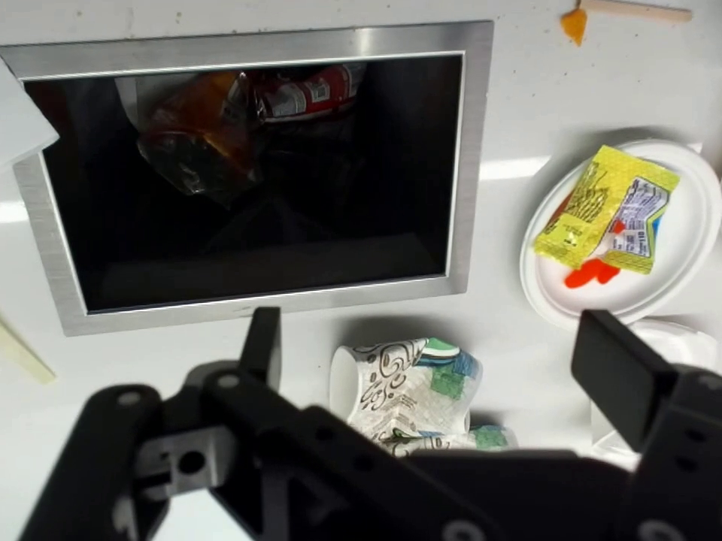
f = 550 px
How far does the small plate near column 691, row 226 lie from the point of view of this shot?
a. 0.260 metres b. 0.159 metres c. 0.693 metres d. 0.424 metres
d. 0.424 metres
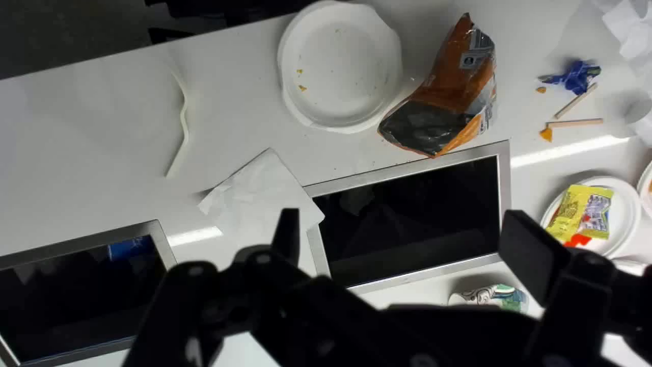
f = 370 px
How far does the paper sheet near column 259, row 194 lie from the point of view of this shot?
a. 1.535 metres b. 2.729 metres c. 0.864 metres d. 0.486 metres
d. 0.486 metres
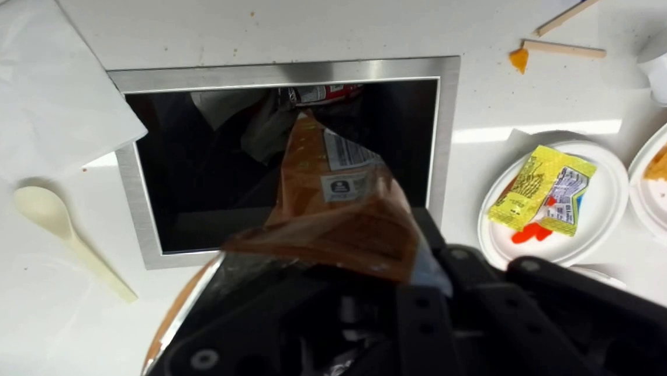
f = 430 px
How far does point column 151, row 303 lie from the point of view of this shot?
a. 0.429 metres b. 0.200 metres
a. 0.429 metres
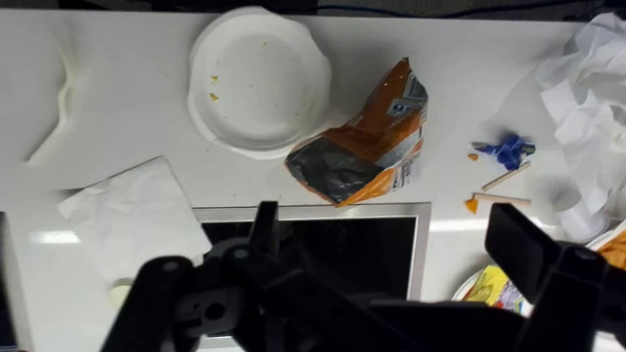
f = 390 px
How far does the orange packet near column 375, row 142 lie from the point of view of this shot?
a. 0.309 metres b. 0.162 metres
a. 0.309 metres
